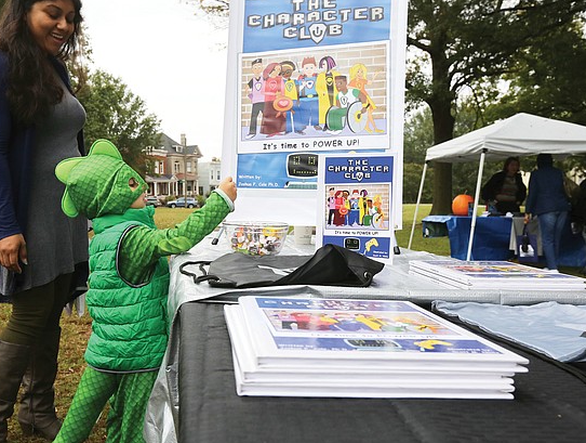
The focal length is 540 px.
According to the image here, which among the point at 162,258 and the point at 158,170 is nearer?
the point at 162,258

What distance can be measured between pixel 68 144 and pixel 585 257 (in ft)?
25.5

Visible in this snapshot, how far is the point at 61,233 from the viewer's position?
1.91 m

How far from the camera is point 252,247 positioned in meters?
2.25

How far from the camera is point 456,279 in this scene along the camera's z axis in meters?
1.53

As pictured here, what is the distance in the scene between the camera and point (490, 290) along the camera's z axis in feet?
4.70

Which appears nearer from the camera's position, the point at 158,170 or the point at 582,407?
the point at 582,407

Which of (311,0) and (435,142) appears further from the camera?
(435,142)

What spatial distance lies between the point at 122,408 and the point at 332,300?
88 cm

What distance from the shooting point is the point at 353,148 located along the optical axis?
246cm

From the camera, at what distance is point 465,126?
5000cm

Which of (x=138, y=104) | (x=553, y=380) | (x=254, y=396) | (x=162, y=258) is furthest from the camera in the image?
(x=138, y=104)

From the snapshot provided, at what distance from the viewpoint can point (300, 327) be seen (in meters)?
0.88

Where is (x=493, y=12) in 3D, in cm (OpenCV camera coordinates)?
(436, -453, 1177)

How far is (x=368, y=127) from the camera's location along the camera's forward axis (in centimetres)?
244

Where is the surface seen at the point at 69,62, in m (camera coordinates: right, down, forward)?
(-0.92, -0.66, 2.26)

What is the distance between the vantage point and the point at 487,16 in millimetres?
11680

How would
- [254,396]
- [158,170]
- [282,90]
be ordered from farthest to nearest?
[158,170], [282,90], [254,396]

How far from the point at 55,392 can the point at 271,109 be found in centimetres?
188

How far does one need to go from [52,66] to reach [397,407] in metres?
1.78

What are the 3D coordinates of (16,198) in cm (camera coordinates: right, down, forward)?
(-92, -7, 181)

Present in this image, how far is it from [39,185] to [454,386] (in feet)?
5.25

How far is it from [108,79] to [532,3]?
104 ft
